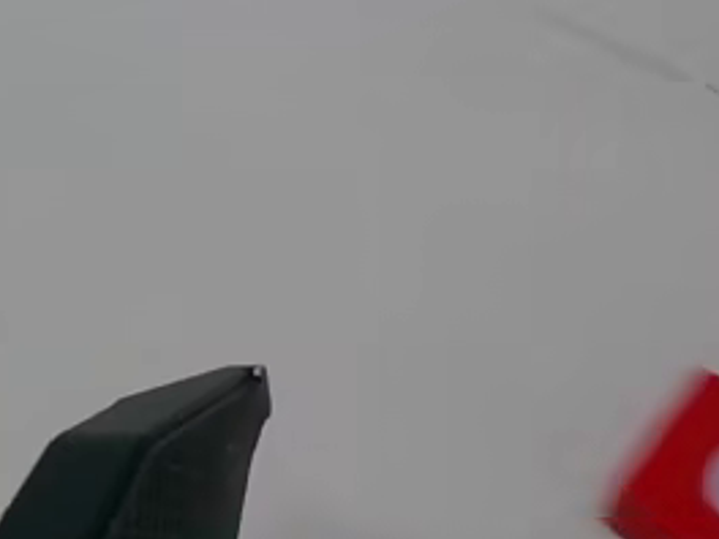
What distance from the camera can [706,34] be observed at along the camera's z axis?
9.81 inches

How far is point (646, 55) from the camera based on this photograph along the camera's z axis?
0.24 m

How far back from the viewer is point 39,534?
7.1 centimetres

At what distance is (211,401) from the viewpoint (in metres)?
0.09

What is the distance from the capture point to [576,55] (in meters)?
0.24
